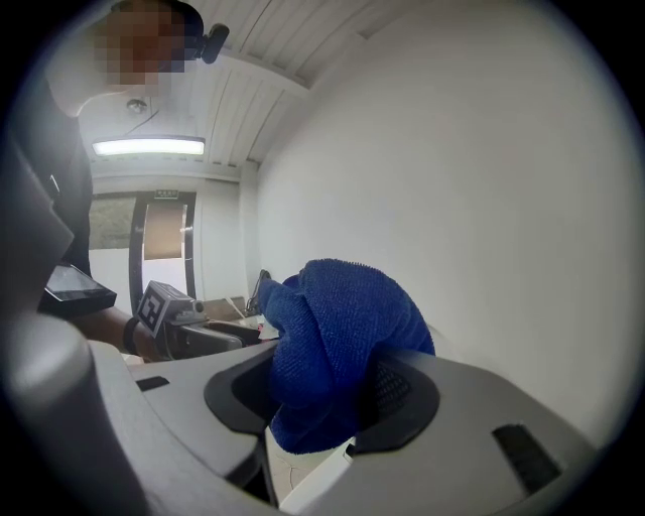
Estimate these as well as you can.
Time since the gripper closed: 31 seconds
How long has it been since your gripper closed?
31 seconds
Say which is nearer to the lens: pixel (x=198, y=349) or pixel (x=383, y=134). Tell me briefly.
Pixel (x=198, y=349).
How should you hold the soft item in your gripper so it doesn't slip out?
Keep the jaws firmly closed
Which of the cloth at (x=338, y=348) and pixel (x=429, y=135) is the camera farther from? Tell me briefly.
Pixel (x=429, y=135), it's more distant.
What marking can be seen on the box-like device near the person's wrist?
It has a black and white square pattern, like a fiducial marker.
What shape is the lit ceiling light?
A long, thin rectangle
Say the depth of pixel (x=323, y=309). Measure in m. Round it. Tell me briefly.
Roughly 0.08 m.
